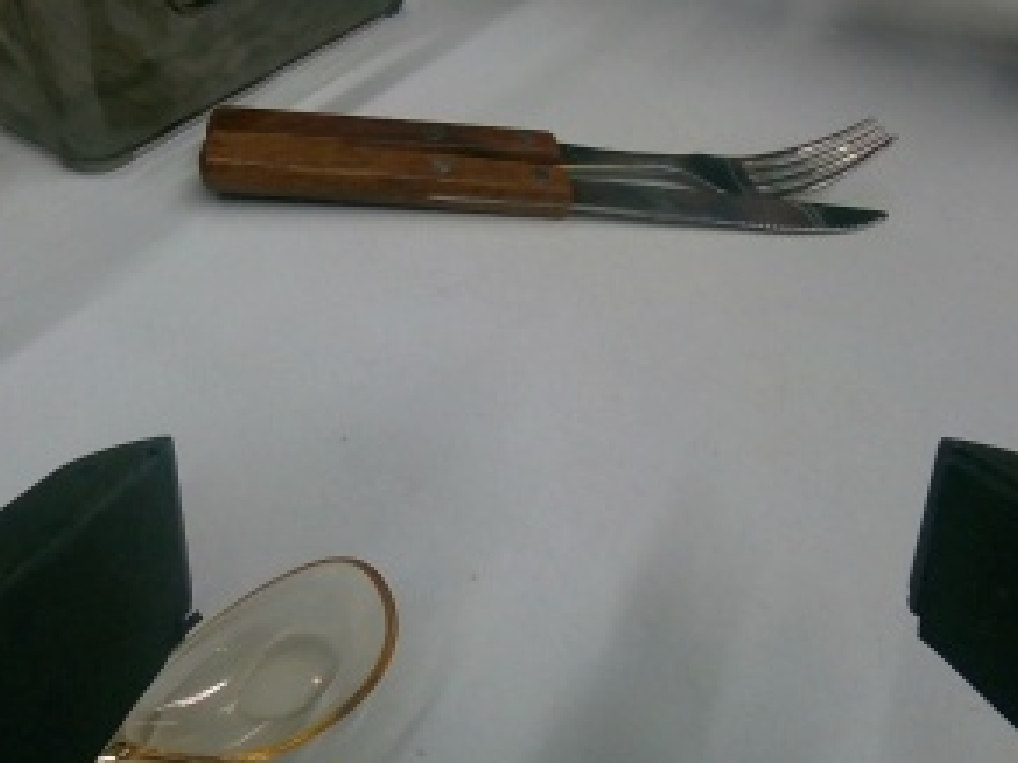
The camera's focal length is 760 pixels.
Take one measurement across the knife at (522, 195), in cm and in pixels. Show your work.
Actual span ≈ 17.3 cm
Edge pixels: (201, 151), (800, 234)
Apparent span = √((800 - 201)² + (234 - 151)²) = 605 px
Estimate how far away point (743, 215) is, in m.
0.227
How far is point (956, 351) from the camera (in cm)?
20.7
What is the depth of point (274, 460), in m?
0.154
